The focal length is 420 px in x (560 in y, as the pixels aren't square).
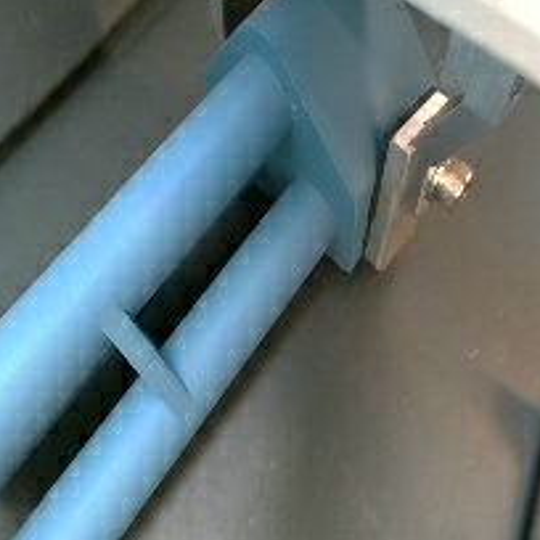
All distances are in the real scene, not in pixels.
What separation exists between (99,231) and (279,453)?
70 millimetres

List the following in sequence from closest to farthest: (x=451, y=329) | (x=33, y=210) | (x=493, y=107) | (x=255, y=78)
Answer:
(x=493, y=107), (x=255, y=78), (x=451, y=329), (x=33, y=210)

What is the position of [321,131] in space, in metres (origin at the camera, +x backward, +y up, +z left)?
(-0.117, 0.030, -0.015)

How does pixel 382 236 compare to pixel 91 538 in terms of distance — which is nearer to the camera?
pixel 91 538

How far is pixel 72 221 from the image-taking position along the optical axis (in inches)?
6.25

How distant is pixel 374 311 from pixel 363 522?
0.050 m

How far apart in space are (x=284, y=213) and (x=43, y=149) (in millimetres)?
110

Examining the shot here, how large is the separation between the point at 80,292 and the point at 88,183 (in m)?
0.077

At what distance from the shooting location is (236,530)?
11.9 centimetres

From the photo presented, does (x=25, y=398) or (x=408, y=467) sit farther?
(x=408, y=467)

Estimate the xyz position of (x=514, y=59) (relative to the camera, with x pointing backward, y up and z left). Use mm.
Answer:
(-61, 24, -38)

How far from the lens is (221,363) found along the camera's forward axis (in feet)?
0.387

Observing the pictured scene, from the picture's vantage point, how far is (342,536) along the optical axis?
117mm

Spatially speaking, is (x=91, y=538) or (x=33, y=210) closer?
(x=91, y=538)

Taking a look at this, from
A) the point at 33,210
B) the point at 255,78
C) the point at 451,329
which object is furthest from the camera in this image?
the point at 33,210

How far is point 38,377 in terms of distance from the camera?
0.097 m

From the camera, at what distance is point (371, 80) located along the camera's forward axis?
123 mm

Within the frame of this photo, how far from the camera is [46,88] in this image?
17.2cm

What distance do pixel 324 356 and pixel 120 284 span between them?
67mm

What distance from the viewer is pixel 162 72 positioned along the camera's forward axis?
18.6cm

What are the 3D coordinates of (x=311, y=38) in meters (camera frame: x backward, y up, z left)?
(-0.116, 0.050, -0.012)

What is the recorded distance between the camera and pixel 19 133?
17.3cm

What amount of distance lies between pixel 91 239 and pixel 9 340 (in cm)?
2.4
